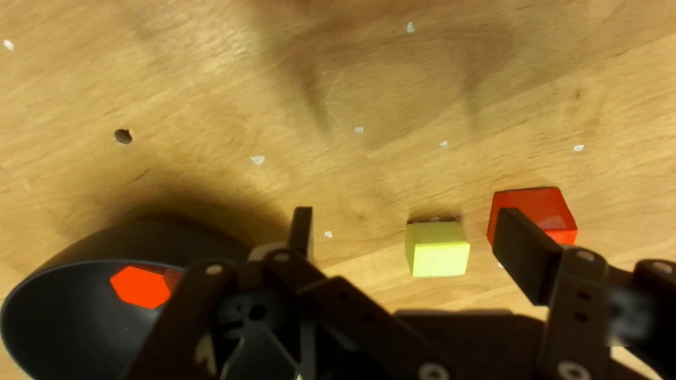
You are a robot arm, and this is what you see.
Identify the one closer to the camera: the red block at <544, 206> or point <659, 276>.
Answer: point <659, 276>
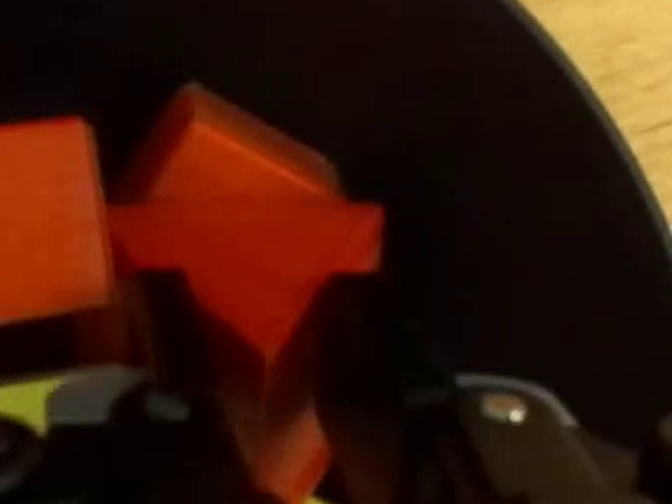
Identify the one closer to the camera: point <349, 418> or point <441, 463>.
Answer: point <441, 463>
